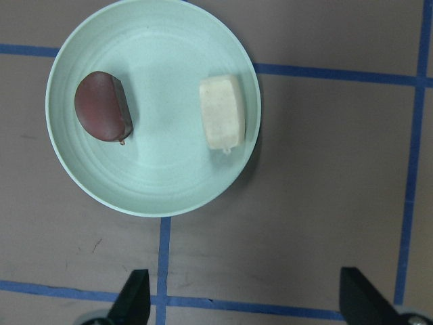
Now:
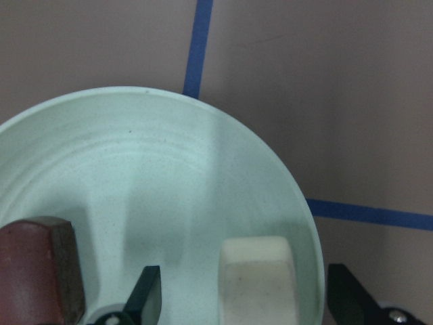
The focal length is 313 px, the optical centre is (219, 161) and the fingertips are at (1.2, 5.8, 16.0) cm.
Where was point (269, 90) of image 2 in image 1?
out of view
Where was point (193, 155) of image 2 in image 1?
[185, 39]
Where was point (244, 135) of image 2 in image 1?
[211, 20]
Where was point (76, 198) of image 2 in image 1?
[122, 69]
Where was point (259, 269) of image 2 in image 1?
[216, 86]
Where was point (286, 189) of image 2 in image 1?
[238, 51]
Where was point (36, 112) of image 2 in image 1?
[96, 16]
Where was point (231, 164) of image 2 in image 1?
[207, 42]
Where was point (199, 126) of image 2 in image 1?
[186, 19]
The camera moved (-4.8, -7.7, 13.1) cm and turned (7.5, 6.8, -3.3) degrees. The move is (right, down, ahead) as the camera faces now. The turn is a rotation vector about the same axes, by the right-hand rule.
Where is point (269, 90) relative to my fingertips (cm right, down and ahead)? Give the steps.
Match in image 1: out of view, so can't triangulate
Estimated depth ≈ 19.2 cm
Right of the camera = (x − centre x) × depth / focal length = (269 − 219) × 19.2 / 313 = 3.1 cm
Down from the camera = (y − centre y) × depth / focal length = (90 − 161) × 19.2 / 313 = -4.4 cm
From the fingertips = (right, down, depth) − fingertips = (3.1, -4.4, 19.2) − (1.2, 5.8, 16.0) = (1.9, -10.2, 3.2) cm
Is that point where the fingertips would close? no
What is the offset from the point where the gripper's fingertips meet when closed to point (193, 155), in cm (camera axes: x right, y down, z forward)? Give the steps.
Match in image 1: (185, 39)
Lens distortion: small
Corrected for the turn = (185, 39) rotated by (-7.5, -6.8, 3.3) degrees = (155, 80)
Disparity in y = 80 − 155 = -75 px
Pixels from centre = 80 − 161 = -81 px
Depth = (focal length × move down − pixels from centre × move ahead) / disparity = (313 × (-7.7) − (-81) × 13.1) / (-75) = (-2410.1 − (-1061.1)) / (-75) = -1349 / (-75) = 18.0 cm
Right of the camera = (x − centre x) × depth / focal length = (193 − 219) × 18.0 / 313 = -1.5 cm
Down from the camera = (y − centre y) × depth / focal length = (155 − 161) × 18.0 / 313 = -0.3 cm
From the fingertips = (right, down, depth) − fingertips = (-1.5, -0.3, 18.0) − (1.2, 5.8, 16.0) = (-2.7, -6.1, 2.0) cm
Is that point where the fingertips would close? no
